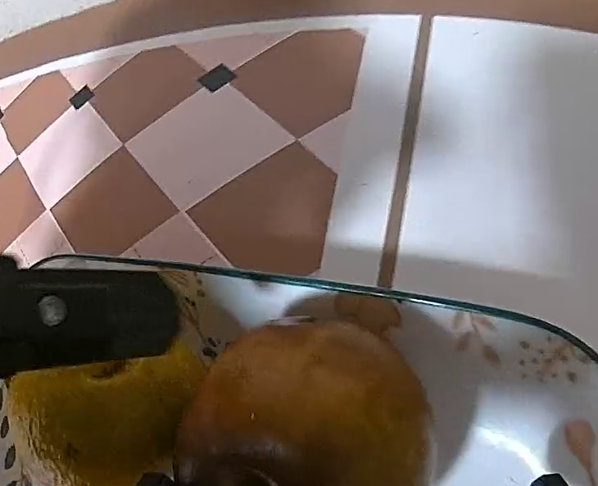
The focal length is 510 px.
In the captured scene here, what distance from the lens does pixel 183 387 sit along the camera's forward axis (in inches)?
5.02

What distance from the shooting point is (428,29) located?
0.178 metres

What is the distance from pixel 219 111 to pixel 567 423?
168 millimetres

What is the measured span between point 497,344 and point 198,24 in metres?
0.191

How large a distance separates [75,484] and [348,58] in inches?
6.68

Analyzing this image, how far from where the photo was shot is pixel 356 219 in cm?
16.8

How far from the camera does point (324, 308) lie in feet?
0.448

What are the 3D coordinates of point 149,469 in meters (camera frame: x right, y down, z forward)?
(-0.040, 0.056, 0.117)

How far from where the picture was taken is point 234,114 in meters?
0.197

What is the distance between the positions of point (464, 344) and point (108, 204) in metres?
0.159

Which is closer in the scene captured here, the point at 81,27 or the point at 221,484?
the point at 221,484

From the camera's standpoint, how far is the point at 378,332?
13.3 centimetres

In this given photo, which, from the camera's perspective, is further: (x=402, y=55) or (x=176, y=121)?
(x=176, y=121)

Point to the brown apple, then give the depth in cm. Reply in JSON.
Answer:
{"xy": [305, 451], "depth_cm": 8.9}

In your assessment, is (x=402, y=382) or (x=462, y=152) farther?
(x=462, y=152)

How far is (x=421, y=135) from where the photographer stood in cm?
16.8

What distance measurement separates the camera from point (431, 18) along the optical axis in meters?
0.179

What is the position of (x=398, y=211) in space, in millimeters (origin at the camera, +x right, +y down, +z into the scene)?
(32, -11, 164)
